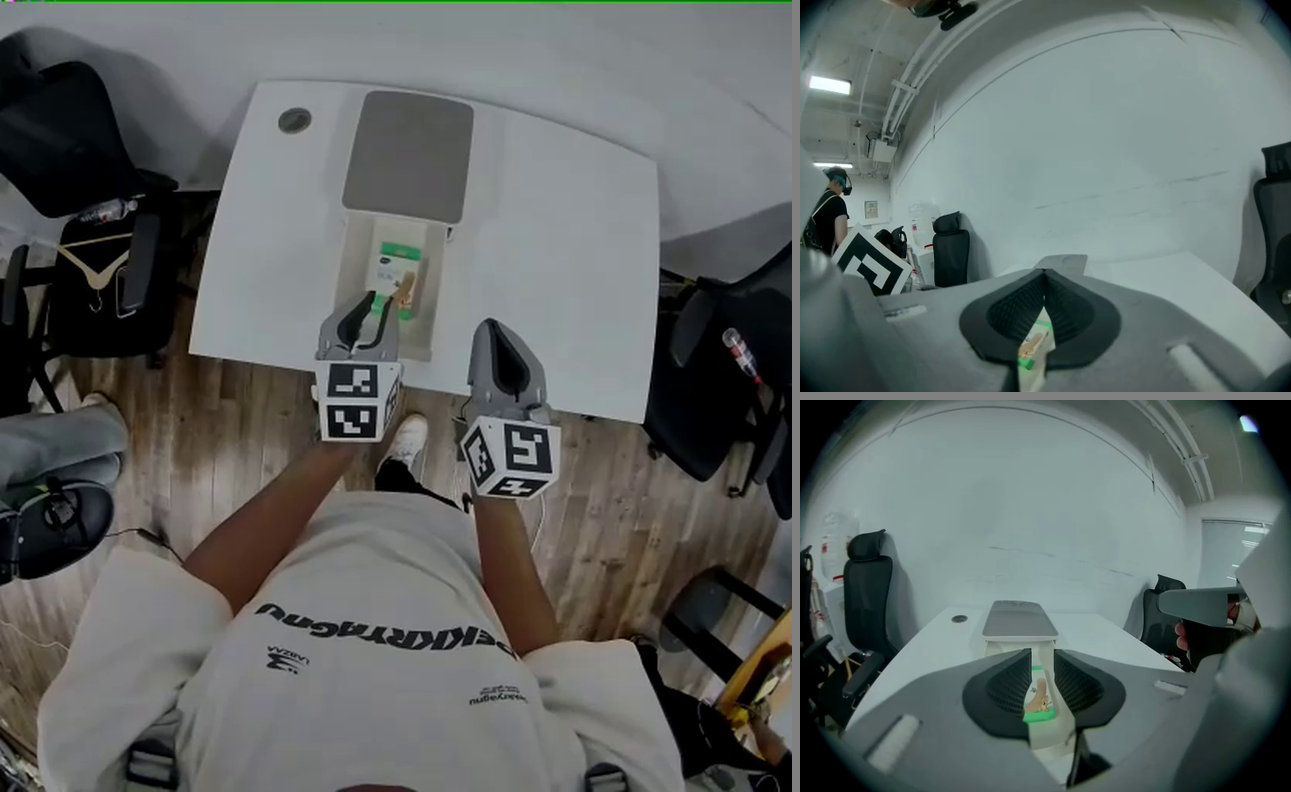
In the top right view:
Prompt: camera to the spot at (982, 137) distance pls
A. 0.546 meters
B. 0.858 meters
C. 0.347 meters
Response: B. 0.858 meters

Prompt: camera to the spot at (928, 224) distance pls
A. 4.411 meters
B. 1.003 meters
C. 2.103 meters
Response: B. 1.003 meters

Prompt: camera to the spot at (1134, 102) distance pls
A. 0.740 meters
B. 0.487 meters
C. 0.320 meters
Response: B. 0.487 meters

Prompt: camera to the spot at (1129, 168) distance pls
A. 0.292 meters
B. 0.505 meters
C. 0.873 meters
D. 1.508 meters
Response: B. 0.505 meters

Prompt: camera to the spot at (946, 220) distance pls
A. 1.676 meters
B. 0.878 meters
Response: B. 0.878 meters

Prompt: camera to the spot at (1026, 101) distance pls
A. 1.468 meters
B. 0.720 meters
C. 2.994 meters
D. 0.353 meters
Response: B. 0.720 meters

